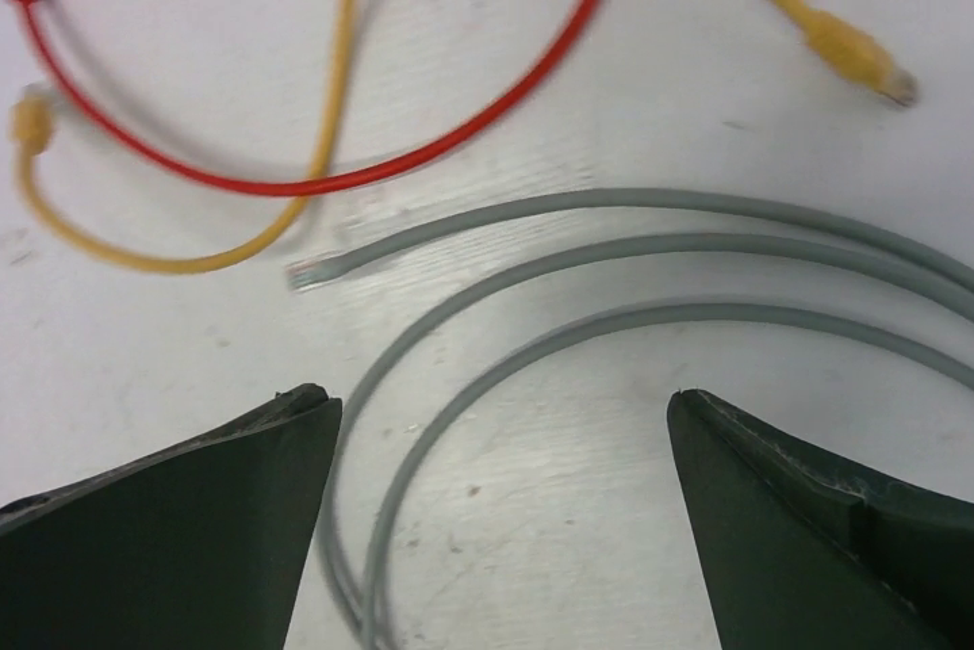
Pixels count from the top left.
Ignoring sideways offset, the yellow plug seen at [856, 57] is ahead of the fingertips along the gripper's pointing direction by 9.4 centimetres.
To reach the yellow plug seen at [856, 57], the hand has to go right.
